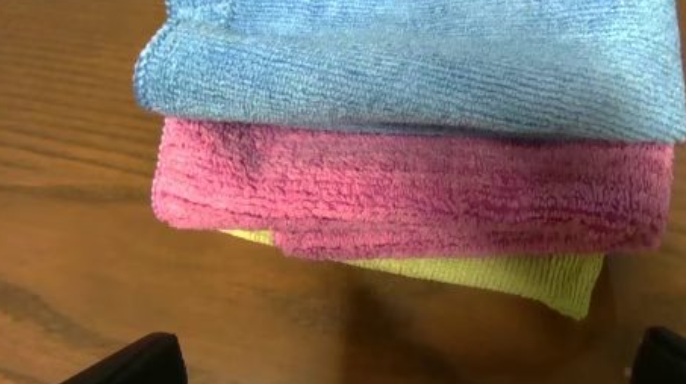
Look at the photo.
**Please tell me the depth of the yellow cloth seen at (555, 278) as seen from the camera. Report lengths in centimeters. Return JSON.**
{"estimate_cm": 16.2}

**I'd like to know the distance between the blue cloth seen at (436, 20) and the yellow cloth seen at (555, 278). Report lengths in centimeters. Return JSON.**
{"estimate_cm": 9.1}

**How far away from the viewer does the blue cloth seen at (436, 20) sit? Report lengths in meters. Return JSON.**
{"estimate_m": 0.141}

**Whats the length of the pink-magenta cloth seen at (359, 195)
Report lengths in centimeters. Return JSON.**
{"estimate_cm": 15.2}

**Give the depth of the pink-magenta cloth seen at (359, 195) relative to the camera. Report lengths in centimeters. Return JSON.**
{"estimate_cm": 14.4}

